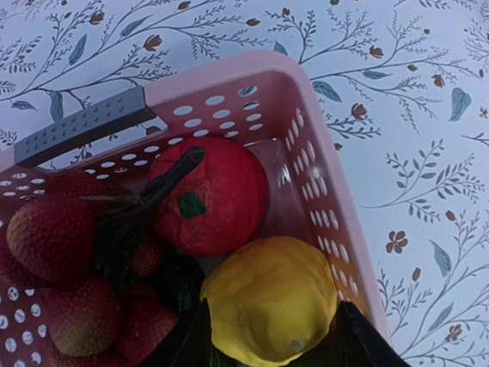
Is the pink basket @ (254, 99) within the 18 cm mark from the gripper's fingertips when measured in a straight line?
1: Yes
2: No
1
As seen in the frame, on which horizontal side of the fingertips is the red fruit @ (215, 209)?
1: right
2: left
2
To bring the pink basket @ (254, 99) over to the red fruit @ (215, 209), does the robot need to move it down or up in the image?
1: up
2: down
2
